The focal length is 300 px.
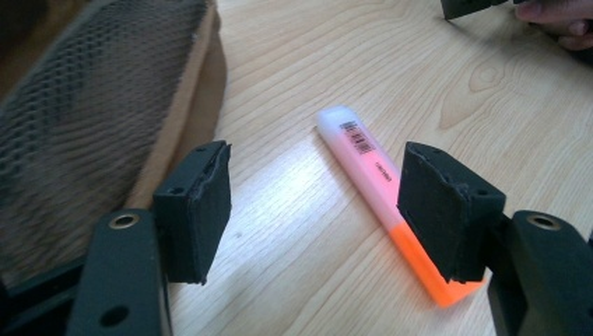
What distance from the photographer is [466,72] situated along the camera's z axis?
0.809 feet

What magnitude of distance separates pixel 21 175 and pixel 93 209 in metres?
0.02

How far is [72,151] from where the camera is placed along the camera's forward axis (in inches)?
4.35

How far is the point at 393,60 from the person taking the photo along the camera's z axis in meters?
0.24

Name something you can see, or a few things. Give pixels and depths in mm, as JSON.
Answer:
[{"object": "case", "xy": [90, 119], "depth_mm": 120}, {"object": "highlighter", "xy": [388, 203], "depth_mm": 155}]

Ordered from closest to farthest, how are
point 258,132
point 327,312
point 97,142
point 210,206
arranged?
1. point 210,206
2. point 97,142
3. point 327,312
4. point 258,132

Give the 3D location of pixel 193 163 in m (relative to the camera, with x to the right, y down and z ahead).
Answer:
(-0.030, -0.002, 0.088)

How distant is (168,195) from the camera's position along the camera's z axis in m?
0.07

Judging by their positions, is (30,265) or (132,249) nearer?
(132,249)

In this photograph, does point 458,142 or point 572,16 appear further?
point 572,16

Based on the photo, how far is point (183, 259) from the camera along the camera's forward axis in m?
0.08

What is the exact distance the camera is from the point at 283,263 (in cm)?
14.7

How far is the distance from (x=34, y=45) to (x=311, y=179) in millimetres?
188

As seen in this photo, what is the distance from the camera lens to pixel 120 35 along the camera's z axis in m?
0.14

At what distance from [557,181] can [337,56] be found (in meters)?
0.17

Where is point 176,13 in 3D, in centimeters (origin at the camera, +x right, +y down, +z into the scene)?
(-6.6, -8.6, 16.7)

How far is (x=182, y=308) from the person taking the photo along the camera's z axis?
132 mm

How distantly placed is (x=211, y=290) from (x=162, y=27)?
0.14 metres
